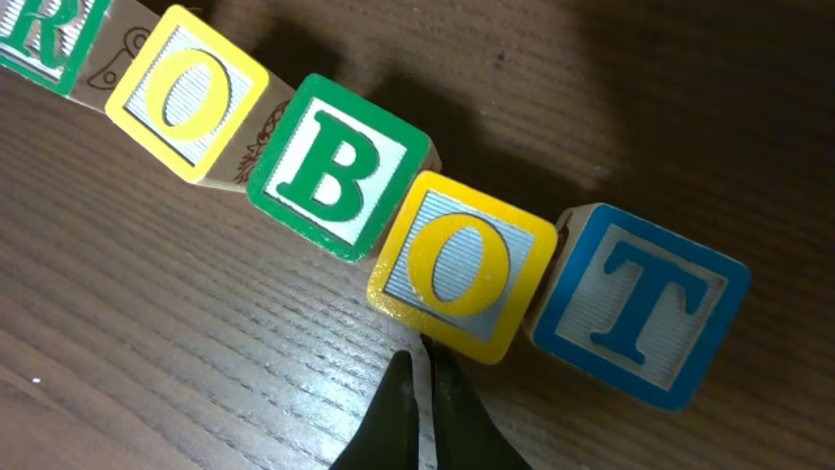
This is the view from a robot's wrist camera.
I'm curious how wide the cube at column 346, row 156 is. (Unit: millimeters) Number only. 30
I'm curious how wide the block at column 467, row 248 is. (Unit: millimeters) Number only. 30
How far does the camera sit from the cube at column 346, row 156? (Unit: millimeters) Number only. 86
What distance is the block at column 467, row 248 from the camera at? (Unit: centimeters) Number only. 8.2
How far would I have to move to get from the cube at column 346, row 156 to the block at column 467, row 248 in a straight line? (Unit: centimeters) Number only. 3.1
